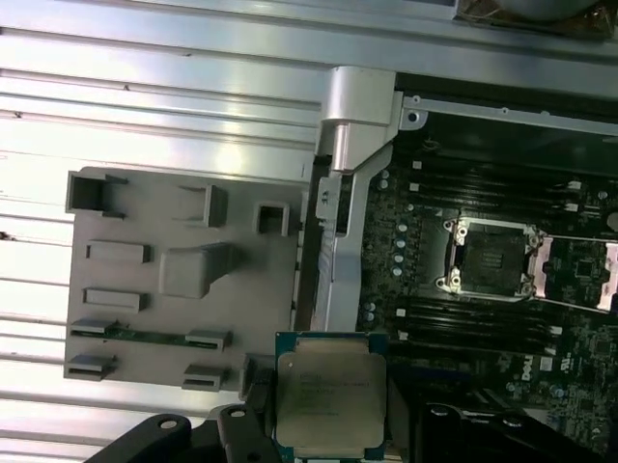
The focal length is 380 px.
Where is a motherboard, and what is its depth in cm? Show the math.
Position in the image: (490, 256)
Opposite edges: (475, 377), (528, 167)
Span in pixels = √((528 − 475)² + (377 − 167)²) = 217 px
Real span ≈ 21.0 cm
Depth = focal length × real span / span in pixels = 380 × 21.0 / 217 = 36.8 cm
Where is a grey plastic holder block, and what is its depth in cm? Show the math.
Position in the image: (106, 299)
Opposite edges: (83, 297), (145, 304)
Span in pixels = √((145 − 83)² + (304 − 297)²) = 62 px
Real span ≈ 5.9 cm
Depth = focal length × real span / span in pixels = 380 × 5.9 / 62 = 36.2 cm
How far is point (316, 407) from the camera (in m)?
0.15
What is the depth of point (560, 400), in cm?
37.3
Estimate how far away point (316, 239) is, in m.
0.36
